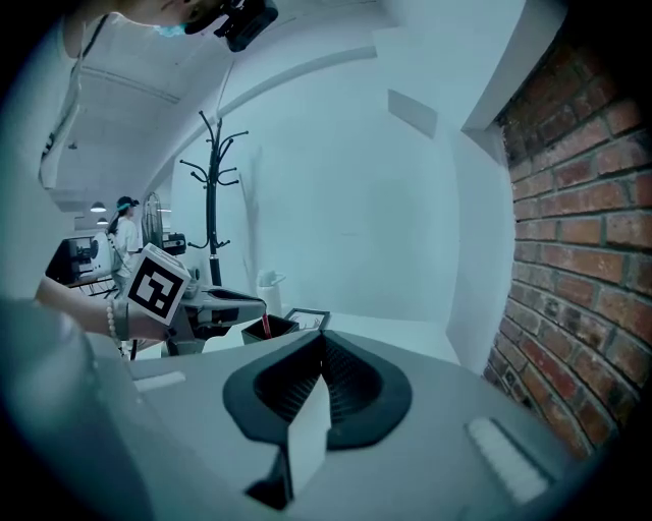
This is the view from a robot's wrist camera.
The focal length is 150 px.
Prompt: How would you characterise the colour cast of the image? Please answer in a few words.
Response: A cool, bluish-green cast.

Prompt: Is the holder at (276, 331) out past 22 cm from the camera?
Response: yes

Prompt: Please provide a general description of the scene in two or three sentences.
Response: The photograph shows a wide-angle view of a pale indoor space in which dark gripper fingers hold a thin white item above a light surface. To the left, an arm wearing a beaded bracelet extends beside a device bearing a black-and-white square marker, with a dark coat stand and a person in a cap further back. A red brick wall stands on the right.

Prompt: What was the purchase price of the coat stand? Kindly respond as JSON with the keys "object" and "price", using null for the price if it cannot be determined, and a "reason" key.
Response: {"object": "coat stand", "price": null, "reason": "The price cannot be determined from the photograph."}

Prompt: Say the depth of the point at (410, 152). I need it in centimetres. Digits only.
Response: 49.7

